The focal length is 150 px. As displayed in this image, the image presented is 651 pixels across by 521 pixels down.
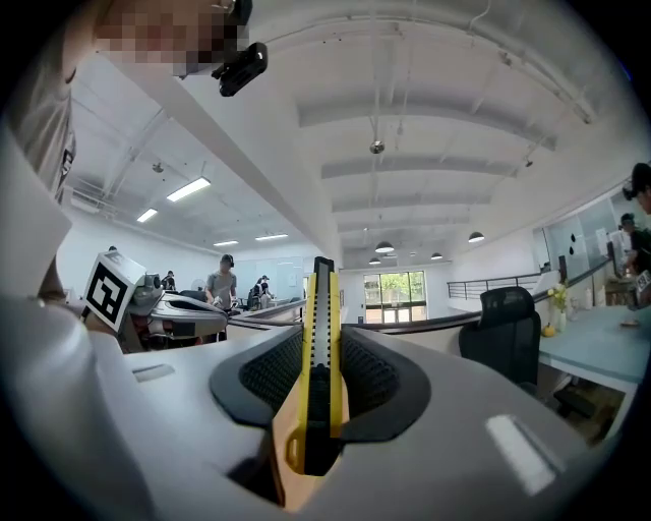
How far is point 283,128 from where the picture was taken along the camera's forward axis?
1.564 meters

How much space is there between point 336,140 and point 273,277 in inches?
207.23

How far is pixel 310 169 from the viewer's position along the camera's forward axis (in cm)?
280.6

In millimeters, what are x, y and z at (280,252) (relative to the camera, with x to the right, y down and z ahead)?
(-1911, -159, 6354)

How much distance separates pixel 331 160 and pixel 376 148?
157.4cm

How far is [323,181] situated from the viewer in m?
3.611

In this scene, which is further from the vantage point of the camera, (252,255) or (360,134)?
(252,255)

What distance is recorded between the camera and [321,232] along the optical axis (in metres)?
3.439

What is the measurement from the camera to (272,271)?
6.179 metres

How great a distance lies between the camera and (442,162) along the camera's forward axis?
2725 mm

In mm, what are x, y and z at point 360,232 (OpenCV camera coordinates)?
(1461, -1005, 6283)

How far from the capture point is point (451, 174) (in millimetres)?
2989

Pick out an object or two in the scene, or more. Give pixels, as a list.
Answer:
- knife (320, 336)

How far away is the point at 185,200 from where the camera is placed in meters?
3.701

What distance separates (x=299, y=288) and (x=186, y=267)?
498.5 cm

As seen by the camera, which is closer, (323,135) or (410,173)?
(323,135)

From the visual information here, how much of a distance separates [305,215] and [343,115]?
1628 mm

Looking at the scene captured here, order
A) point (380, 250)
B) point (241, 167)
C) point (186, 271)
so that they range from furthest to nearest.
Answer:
point (186, 271) → point (380, 250) → point (241, 167)
